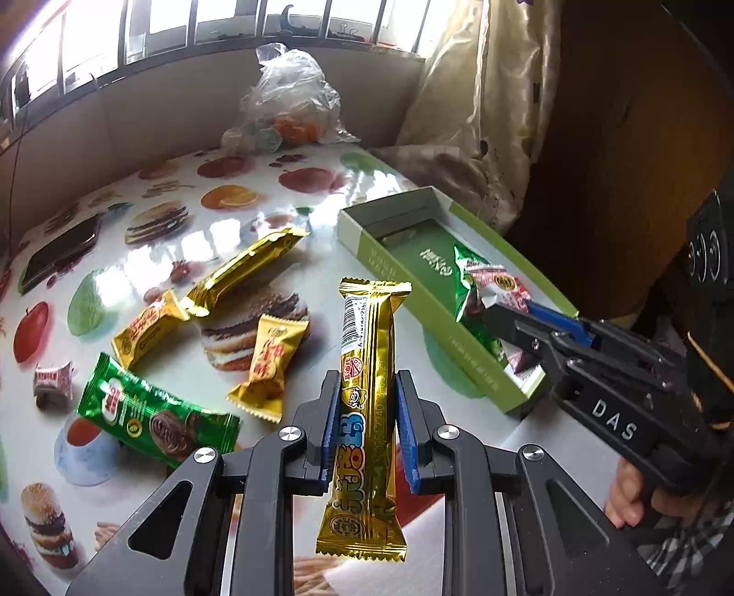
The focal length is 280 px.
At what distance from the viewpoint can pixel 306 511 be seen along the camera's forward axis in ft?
0.462

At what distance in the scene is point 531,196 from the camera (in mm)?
663

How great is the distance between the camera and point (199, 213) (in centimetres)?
29.1

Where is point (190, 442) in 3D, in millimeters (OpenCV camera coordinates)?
(-111, 85, 139)

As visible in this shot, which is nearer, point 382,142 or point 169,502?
point 169,502

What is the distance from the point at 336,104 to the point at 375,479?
1.619 ft

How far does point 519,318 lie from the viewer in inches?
5.18

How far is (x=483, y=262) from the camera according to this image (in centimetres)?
29.2

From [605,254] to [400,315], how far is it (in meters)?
0.819

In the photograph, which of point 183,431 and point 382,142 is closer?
point 183,431

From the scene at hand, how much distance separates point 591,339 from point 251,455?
0.168m

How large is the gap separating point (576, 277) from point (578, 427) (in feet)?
2.493

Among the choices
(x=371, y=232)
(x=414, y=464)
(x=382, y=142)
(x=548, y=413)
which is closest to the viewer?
(x=414, y=464)

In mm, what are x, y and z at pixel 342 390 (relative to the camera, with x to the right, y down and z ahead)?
(-8, 31, 102)

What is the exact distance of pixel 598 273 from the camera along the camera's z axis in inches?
26.07

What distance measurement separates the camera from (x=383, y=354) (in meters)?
0.110

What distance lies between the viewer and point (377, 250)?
0.248 m

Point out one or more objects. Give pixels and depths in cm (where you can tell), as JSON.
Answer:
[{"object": "dark phone", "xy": [60, 255]}, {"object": "green foil cookie packet", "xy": [158, 415], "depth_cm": 13.8}, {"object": "long gold foil snack bar", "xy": [367, 367], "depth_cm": 10.7}, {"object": "clear plastic bag", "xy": [289, 96]}, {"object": "tiny white-and-red wrapped sweet", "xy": [53, 381]}]
